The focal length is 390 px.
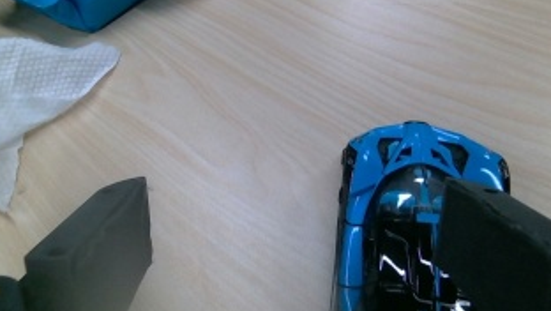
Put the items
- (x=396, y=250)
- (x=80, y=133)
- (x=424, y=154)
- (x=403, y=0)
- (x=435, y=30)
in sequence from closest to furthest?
(x=396, y=250)
(x=424, y=154)
(x=80, y=133)
(x=435, y=30)
(x=403, y=0)

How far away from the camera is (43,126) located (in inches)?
9.27

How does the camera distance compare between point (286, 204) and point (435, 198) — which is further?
point (286, 204)

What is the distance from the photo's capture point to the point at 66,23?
288mm

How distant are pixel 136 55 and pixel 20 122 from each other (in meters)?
0.09

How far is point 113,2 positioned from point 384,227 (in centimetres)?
25.3

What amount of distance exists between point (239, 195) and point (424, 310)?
0.10 meters

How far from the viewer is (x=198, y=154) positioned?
0.21 metres

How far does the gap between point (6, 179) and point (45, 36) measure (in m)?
0.14

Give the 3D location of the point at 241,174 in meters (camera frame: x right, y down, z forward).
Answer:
(-0.018, 0.010, 0.200)

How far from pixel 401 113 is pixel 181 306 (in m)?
0.15

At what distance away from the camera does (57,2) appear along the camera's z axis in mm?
261

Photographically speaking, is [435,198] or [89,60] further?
[89,60]

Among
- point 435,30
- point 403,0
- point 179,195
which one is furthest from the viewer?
point 403,0

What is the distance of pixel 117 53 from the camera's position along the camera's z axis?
26.7 cm

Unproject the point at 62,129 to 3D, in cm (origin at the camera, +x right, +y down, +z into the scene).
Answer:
(-13.2, -1.6, 23.2)

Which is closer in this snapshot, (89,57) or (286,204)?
(286,204)

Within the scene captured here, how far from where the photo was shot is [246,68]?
0.25 m

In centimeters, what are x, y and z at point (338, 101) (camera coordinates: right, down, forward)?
(3.5, -3.0, 22.2)

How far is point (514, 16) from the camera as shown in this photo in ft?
0.82

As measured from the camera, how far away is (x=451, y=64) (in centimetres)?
23.0

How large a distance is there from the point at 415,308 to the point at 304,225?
2.61 inches

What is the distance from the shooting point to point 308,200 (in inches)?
7.35
